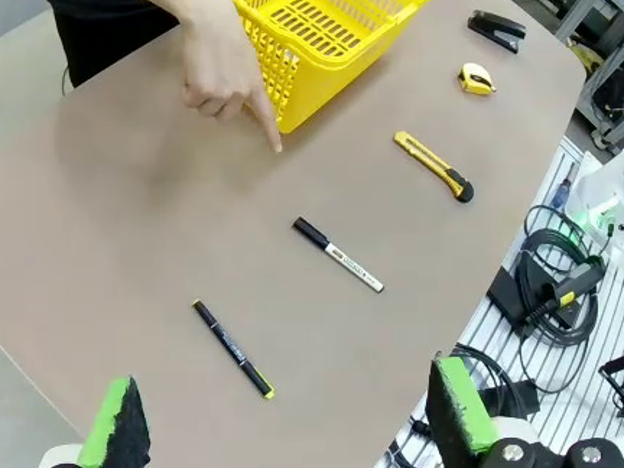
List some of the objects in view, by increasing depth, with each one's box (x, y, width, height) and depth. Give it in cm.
1. black highlighter pen: [192, 300, 82, 99], 53.8 cm
2. black highlighter pen: [293, 217, 91, 76], 63.6 cm
3. yellow utility knife: [394, 131, 80, 73], 71.5 cm
4. black stapler: [468, 10, 58, 43], 92.7 cm

